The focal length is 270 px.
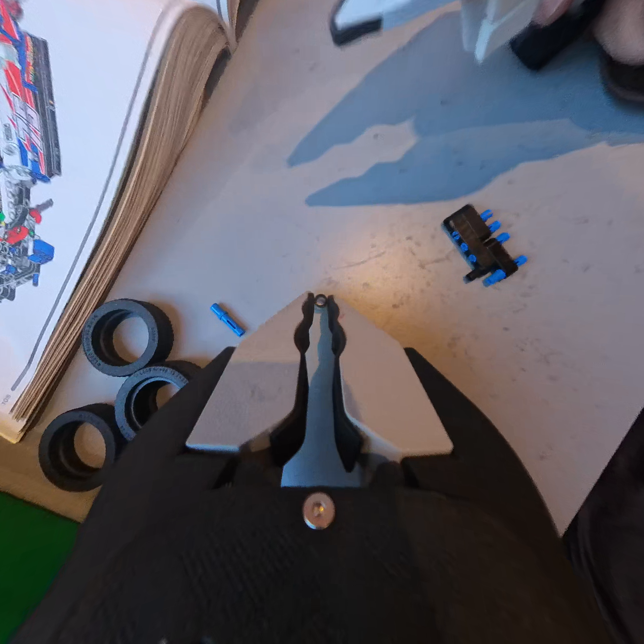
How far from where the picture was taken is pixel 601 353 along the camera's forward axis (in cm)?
15.4

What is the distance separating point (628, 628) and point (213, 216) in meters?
0.401

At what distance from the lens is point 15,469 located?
15.6 cm

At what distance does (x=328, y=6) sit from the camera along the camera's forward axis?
167 mm

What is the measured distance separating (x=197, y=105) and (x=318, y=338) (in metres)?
0.155

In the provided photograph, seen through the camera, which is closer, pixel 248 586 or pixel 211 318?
pixel 248 586

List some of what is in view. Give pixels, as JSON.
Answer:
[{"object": "small black bushing", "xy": [320, 300]}]

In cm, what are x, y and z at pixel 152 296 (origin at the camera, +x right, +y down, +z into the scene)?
(-10.1, -1.5, 16.1)

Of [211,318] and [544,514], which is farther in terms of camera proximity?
[211,318]

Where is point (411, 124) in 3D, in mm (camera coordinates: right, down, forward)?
(54, -119, 163)

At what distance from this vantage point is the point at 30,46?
0.135m

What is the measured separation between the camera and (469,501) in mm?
55

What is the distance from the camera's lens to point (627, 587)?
0.189 m

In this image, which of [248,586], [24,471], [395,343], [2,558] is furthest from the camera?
[24,471]

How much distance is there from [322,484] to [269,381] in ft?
0.342

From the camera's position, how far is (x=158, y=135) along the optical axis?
0.146 metres

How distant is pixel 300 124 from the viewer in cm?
16.4

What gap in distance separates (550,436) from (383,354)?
0.134m
